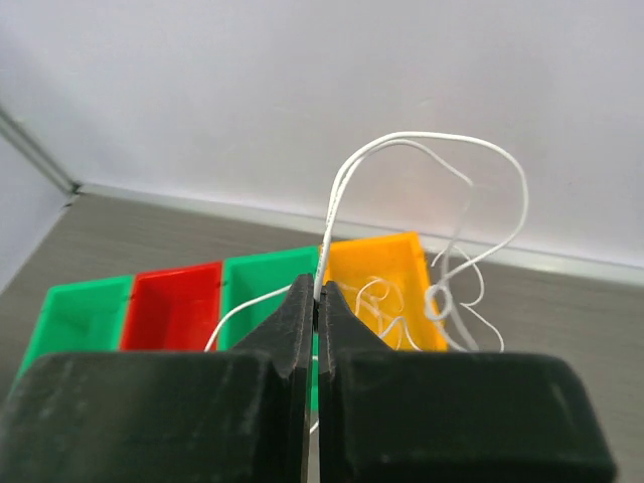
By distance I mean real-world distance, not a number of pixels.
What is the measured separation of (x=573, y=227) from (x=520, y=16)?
0.274 m

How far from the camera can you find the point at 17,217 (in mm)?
694

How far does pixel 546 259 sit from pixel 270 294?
14.41 inches

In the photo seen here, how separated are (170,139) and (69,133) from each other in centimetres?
20.4

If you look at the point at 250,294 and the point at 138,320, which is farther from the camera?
the point at 250,294

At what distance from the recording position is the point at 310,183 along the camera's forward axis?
0.557m

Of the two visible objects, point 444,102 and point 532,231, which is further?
point 532,231

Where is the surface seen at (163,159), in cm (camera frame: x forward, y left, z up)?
(61.8, 25.2, 12.8)

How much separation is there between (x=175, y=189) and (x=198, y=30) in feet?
1.094

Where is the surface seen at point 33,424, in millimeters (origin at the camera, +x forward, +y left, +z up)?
(31, 23, -14)

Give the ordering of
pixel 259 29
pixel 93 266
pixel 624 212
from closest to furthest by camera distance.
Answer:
pixel 259 29, pixel 624 212, pixel 93 266

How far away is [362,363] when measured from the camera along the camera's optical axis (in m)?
0.034

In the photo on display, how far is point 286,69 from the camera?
412 mm

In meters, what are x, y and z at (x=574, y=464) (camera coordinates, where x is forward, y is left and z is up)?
(0.029, -0.019, -0.017)

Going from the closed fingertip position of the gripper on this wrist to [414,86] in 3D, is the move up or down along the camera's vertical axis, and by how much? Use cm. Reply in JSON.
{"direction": "up", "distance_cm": 16.9}

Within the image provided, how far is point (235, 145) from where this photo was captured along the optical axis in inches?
21.14

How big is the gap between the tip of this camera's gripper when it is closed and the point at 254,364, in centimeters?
11.1

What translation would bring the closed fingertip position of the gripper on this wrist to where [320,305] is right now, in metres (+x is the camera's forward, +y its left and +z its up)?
(-0.036, -0.002, -0.001)

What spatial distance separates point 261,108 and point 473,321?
36.2cm

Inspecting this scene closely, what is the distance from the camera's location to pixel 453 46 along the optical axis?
1.117 ft

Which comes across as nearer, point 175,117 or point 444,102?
point 444,102

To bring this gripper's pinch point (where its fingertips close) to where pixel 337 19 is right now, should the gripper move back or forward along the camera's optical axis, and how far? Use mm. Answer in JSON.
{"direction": "forward", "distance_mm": 201}

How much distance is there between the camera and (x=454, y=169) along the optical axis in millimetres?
455

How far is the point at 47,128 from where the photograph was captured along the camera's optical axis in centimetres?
64.5

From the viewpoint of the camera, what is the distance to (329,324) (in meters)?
0.098

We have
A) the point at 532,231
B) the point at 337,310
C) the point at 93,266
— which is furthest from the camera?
the point at 93,266

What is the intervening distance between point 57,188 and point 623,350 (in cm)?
93.0
